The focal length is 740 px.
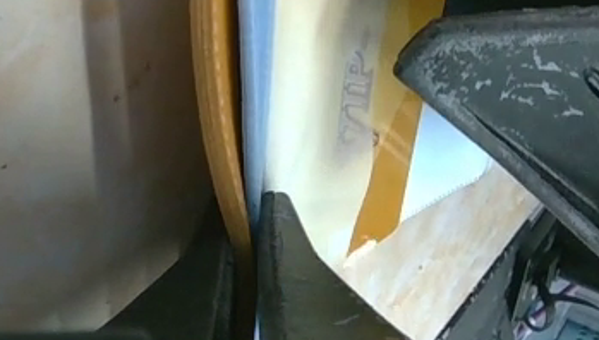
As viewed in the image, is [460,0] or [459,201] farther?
[459,201]

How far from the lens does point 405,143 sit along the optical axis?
177 millimetres

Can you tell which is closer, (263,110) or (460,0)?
(263,110)

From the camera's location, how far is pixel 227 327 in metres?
0.085

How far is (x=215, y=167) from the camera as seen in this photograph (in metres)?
0.125

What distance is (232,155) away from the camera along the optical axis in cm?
12.5

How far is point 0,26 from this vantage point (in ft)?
0.296

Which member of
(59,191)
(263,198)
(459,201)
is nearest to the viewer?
(59,191)

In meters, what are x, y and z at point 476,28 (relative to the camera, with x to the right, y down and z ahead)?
(0.031, -0.025, 0.132)

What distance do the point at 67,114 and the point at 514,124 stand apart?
8.4 centimetres

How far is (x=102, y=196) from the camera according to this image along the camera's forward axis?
0.392 ft

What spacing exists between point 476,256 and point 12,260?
0.318 meters

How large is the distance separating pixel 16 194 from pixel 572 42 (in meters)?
0.097

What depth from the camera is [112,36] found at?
10.8 centimetres

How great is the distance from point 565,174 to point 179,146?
3.09 inches

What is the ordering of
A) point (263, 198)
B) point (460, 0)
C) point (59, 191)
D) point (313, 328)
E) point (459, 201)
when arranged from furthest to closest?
1. point (459, 201)
2. point (460, 0)
3. point (263, 198)
4. point (59, 191)
5. point (313, 328)

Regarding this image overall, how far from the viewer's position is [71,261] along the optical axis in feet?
0.391

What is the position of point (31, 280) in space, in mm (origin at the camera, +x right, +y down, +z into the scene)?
(-41, 17, 113)

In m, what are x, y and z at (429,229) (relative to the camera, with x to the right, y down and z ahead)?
(0.051, 0.023, 0.300)

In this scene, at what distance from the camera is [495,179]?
14.51 inches

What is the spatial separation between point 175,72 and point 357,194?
0.060 m

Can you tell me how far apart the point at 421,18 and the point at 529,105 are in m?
0.033

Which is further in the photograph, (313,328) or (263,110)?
(263,110)
